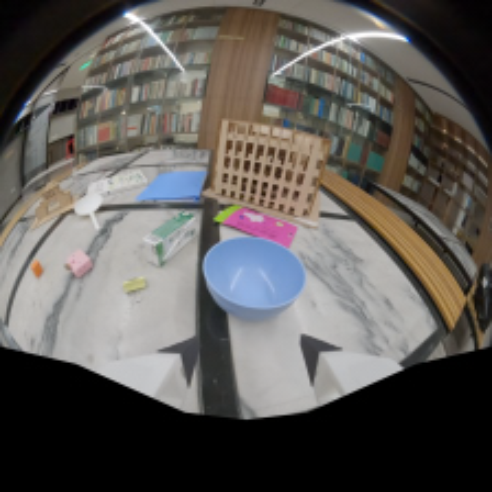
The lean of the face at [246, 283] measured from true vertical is 76°.
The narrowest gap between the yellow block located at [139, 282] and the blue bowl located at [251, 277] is 4.2 inches.
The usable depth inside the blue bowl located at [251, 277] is 2.7 inches.
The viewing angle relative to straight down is 54°.
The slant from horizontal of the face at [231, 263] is 63°.
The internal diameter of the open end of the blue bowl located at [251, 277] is 5.7 inches.
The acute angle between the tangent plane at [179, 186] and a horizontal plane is 3°.
